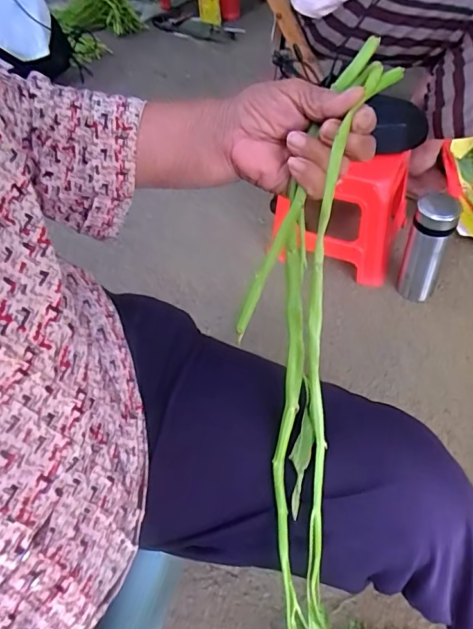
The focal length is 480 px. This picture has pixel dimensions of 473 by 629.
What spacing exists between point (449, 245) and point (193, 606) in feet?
2.97

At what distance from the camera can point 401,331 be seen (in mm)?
965

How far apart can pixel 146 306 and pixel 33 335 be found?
0.20 metres

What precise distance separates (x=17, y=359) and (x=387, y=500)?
0.887 feet

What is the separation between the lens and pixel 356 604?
0.65 metres

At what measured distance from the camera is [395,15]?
97.5cm

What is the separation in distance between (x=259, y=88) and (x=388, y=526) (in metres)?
0.34

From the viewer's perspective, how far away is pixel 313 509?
36.0cm

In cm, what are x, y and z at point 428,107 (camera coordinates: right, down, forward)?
(44.4, -47.6, 105.5)

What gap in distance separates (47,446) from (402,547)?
0.27 m

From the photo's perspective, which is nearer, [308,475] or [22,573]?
[22,573]

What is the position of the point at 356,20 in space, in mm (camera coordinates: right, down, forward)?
(268, -650, 1031)

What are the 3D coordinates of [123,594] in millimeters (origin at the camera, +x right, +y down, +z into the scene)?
(-90, 227, 397)

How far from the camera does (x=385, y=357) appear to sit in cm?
93.4

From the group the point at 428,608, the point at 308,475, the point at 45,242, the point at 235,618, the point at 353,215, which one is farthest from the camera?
the point at 353,215

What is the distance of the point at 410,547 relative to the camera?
1.174 feet

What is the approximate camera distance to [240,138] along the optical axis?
363mm

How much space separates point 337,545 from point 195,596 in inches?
15.40

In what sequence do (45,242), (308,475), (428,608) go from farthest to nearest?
1. (428,608)
2. (308,475)
3. (45,242)

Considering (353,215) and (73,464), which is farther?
(353,215)

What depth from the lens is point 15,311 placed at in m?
0.25

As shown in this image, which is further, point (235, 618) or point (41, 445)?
point (235, 618)

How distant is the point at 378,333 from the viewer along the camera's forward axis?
3.203ft
